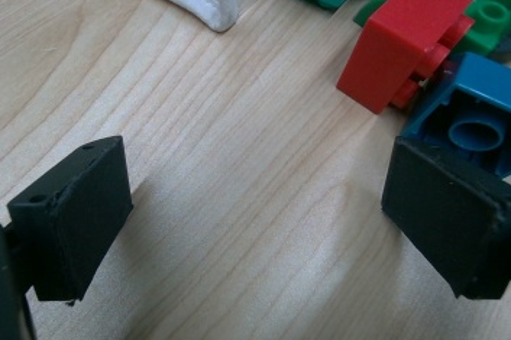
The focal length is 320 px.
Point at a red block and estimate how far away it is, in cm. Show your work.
Position in the image: (413, 32)
Endpoints: (374, 14), (438, 66)
Span in pixels = sqrt((438 - 374)^2 + (66 - 14)^2) = 82 px
Physical span ≈ 2.4 cm
Depth = focal length * physical span / span in pixels = 320 * 2.4 / 82 = 9.4 cm
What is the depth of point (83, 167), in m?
0.067
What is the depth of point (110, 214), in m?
0.076
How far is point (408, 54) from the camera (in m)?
0.089
